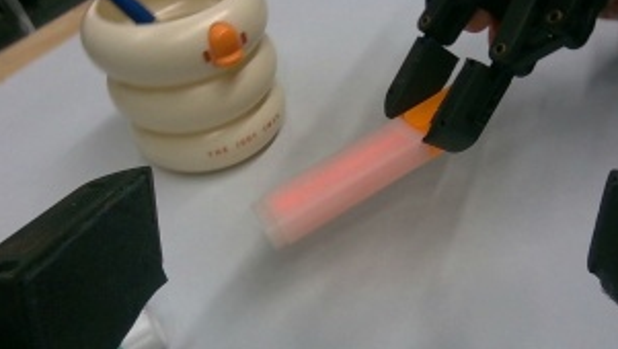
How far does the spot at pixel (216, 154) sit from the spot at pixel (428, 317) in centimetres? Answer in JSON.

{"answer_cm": 14.9}

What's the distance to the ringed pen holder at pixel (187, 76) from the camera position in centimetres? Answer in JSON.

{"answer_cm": 23.1}

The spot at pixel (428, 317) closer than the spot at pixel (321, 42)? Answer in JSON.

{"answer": true}

